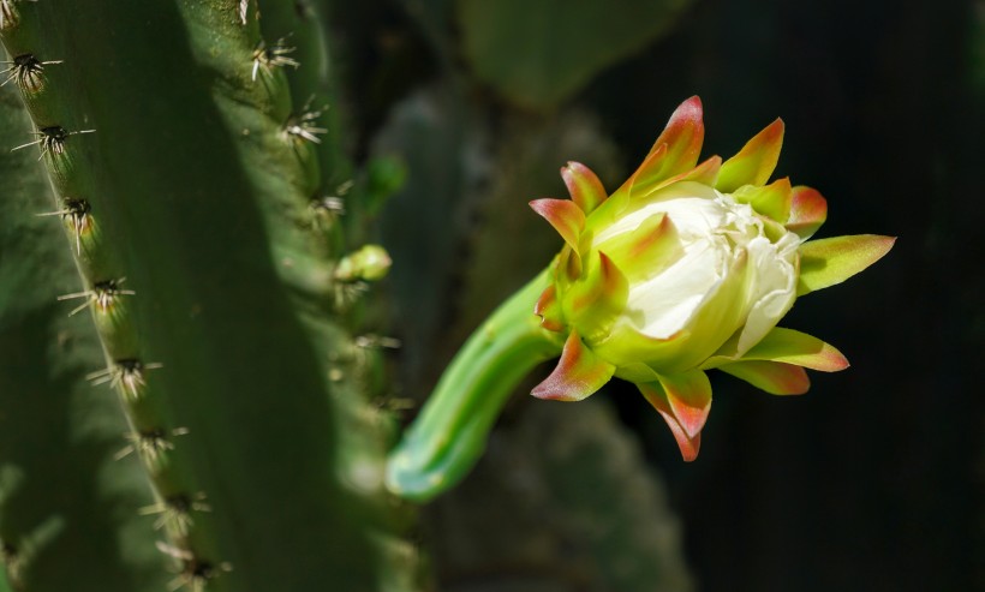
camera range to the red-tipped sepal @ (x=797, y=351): 407 millimeters
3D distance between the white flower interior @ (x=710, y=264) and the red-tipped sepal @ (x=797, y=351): 42 millimeters
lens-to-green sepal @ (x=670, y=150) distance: 408 millimeters
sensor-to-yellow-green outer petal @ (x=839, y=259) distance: 412 millimeters
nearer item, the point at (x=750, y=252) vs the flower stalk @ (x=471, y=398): the point at (x=750, y=252)
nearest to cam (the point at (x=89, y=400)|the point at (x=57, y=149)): the point at (x=57, y=149)
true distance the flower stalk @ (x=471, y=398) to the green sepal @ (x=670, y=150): 106 millimeters
